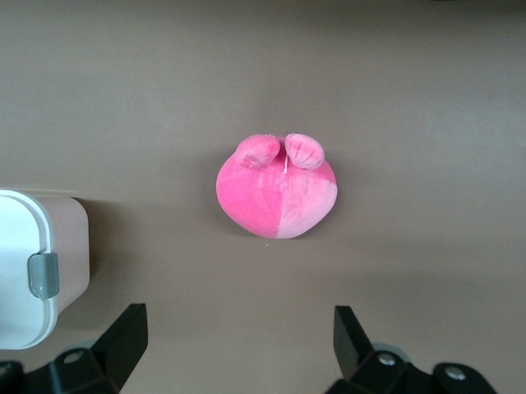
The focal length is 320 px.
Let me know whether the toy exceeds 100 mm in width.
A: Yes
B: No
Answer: A
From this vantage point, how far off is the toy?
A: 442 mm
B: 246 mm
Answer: A
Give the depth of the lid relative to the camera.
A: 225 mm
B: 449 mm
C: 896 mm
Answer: B
